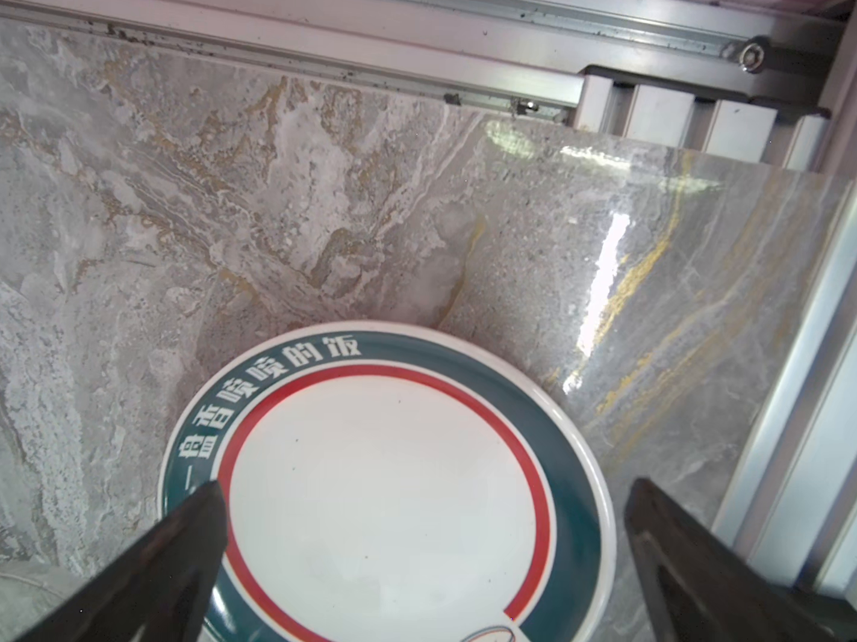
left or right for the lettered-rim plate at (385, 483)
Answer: left
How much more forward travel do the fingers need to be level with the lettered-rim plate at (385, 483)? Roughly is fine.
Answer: 6 cm
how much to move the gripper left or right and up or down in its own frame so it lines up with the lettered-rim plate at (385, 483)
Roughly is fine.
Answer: 1 cm left, then 7 cm down
